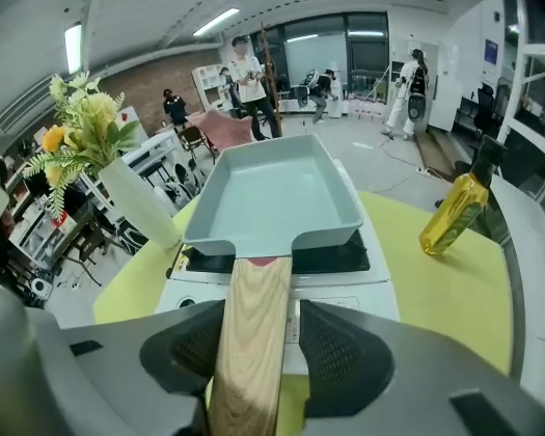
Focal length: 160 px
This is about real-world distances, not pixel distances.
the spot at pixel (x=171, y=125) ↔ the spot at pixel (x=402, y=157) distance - 4.77 m.
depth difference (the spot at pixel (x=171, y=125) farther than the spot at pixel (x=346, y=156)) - 1.20 m.
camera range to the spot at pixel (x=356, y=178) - 1.66 m.
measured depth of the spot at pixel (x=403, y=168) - 1.66 m.
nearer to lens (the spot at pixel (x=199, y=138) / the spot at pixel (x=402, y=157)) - The spot at pixel (x=402, y=157).
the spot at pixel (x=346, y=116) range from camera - 3.30 m.
